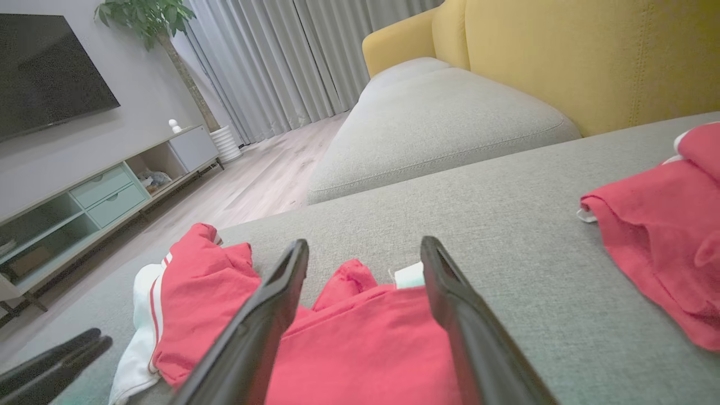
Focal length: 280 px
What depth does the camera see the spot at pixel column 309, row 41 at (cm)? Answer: 314.3 cm
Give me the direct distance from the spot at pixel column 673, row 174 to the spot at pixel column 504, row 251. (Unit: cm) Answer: 11.0 cm
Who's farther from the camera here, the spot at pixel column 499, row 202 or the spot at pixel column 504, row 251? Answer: the spot at pixel column 499, row 202
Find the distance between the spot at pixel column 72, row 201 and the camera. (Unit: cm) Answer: 162.1 cm
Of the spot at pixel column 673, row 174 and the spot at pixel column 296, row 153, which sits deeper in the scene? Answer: the spot at pixel column 296, row 153
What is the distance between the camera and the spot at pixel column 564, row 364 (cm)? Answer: 13.3 cm
